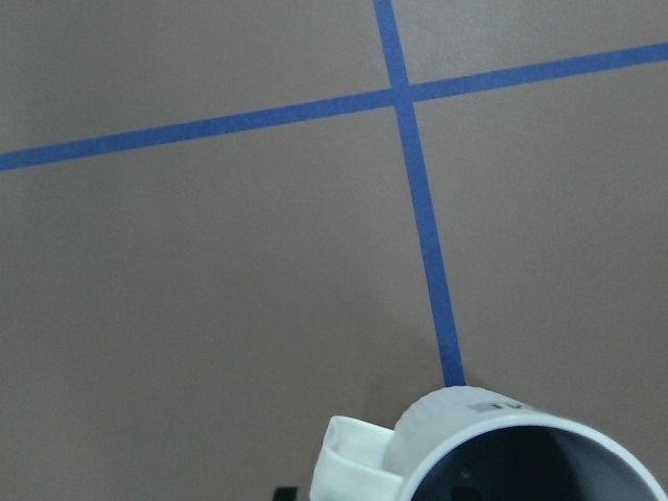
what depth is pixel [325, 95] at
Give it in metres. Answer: 0.258 metres.
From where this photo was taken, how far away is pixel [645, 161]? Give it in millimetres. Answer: 245 millimetres.
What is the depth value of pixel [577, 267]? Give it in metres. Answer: 0.238 metres.
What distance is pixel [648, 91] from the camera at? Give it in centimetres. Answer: 25.1 centimetres.
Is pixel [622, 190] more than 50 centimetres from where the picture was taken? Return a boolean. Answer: False
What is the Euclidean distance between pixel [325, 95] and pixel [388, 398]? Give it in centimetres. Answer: 15.9 centimetres.
